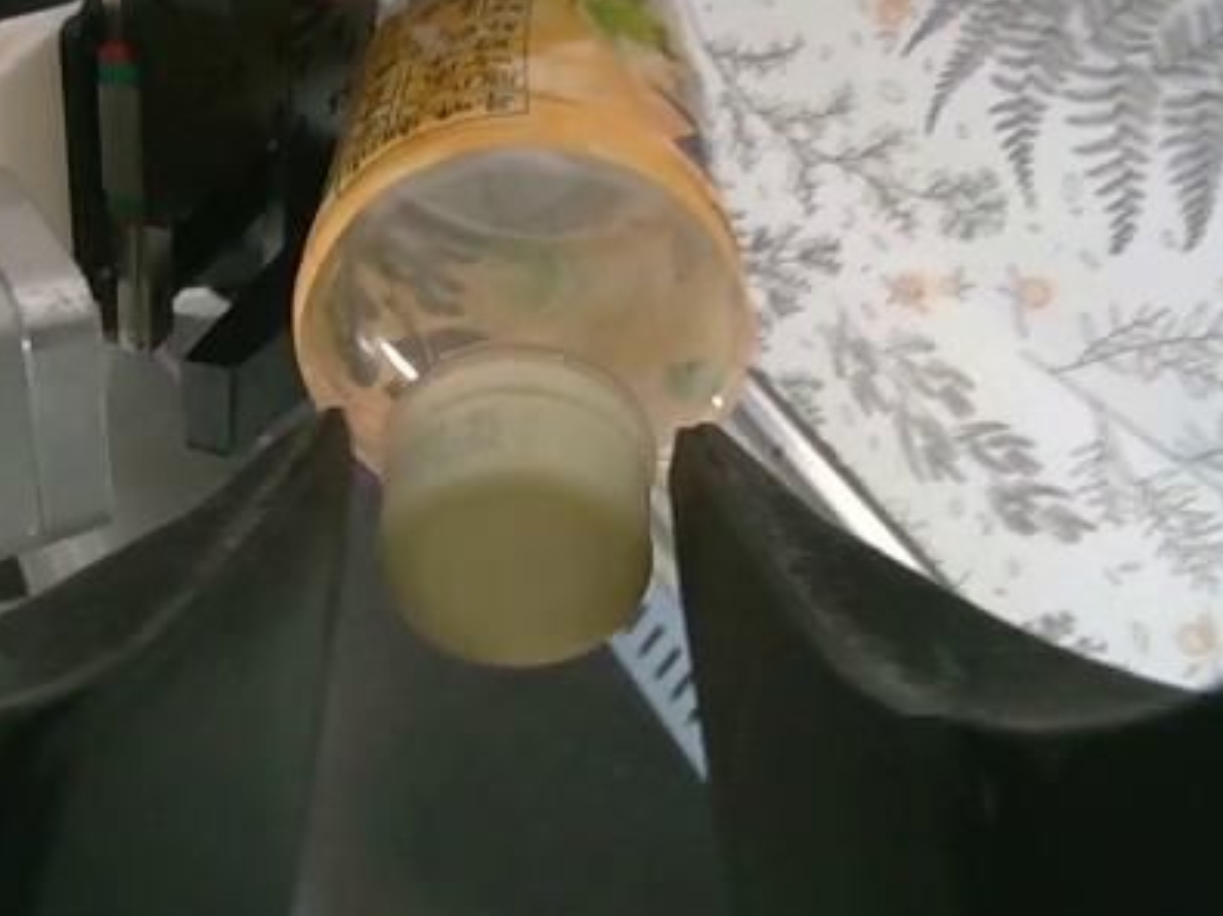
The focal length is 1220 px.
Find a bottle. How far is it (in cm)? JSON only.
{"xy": [518, 289], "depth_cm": 15.0}
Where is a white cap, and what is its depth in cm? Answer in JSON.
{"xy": [518, 450], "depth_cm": 12.5}
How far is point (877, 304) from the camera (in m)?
0.41
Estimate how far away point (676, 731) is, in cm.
47.4
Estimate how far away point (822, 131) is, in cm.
42.8
